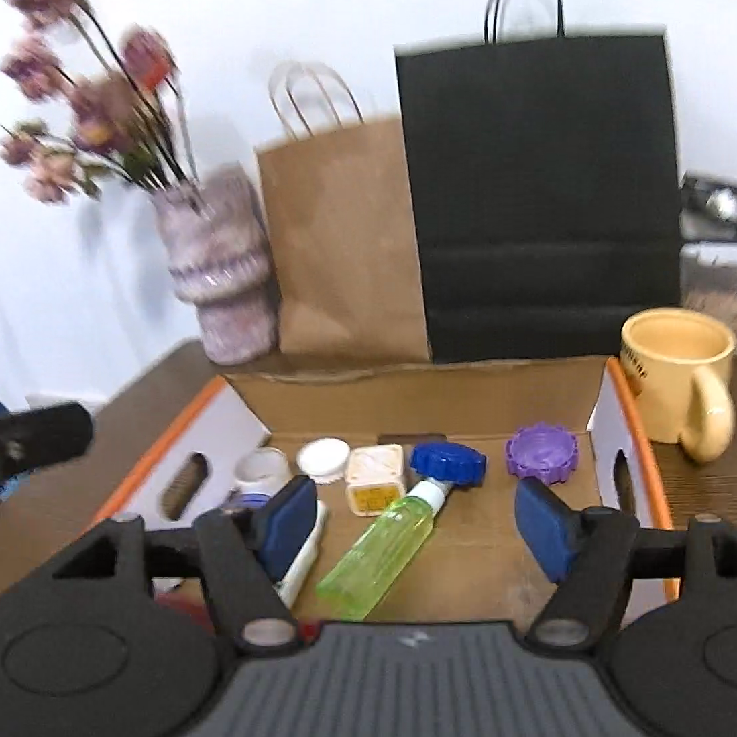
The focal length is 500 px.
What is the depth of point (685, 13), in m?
0.37
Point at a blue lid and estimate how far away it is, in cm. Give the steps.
Pixel: (448, 460)
Endpoints: (411, 451), (484, 475)
Apparent size = √((484 - 411)² + (475 - 451)²) = 77 px
Actual size ≈ 5.3 cm
Depth = focal length × actual size / apparent size = 500 × 5.3 / 77 = 34.4 cm
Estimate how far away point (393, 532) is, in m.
0.29
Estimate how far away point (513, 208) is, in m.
0.43
